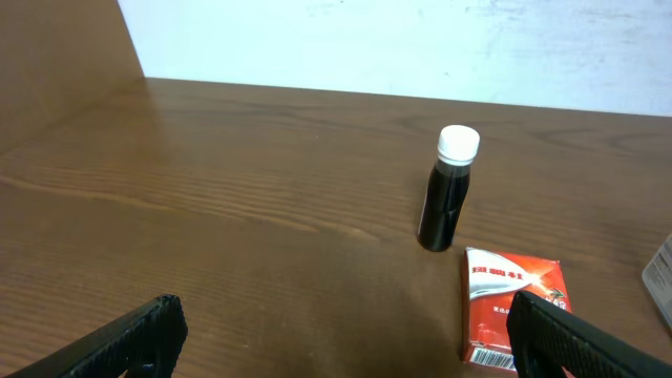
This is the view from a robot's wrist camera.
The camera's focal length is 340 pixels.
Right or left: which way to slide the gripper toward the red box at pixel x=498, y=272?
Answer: right
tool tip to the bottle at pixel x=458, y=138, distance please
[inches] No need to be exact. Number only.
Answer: 8
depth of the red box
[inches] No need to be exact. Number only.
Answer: 10
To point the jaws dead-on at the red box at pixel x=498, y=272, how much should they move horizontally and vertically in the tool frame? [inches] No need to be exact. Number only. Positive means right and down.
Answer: 5, 4
